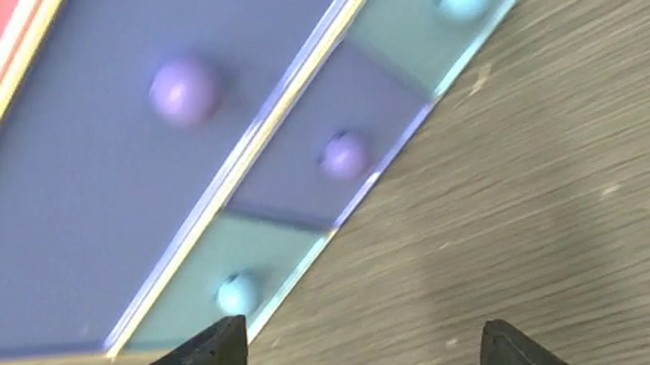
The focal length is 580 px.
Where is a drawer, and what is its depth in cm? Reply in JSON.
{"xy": [356, 114], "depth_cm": 23.1}
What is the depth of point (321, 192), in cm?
25.1
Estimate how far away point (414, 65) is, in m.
0.23
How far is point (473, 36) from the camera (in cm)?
24.4
